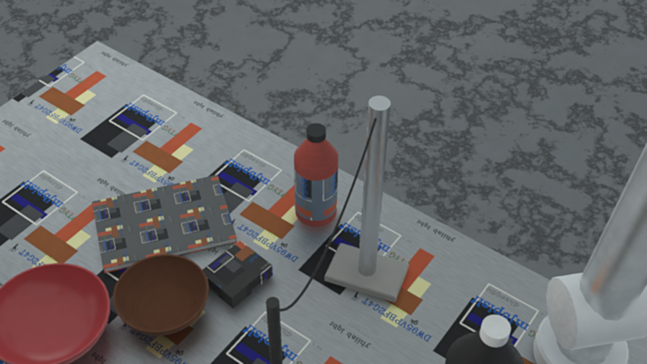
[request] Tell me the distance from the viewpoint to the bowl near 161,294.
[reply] 4.2 ft
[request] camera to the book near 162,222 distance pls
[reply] 4.5 ft
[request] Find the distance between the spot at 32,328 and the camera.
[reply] 4.1 ft
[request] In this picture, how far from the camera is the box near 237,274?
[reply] 4.2 ft
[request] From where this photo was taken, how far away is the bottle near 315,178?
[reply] 4.3 ft
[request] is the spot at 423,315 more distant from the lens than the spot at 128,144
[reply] no
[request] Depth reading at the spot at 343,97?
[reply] 9.6 ft
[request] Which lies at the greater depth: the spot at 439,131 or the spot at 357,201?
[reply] the spot at 439,131
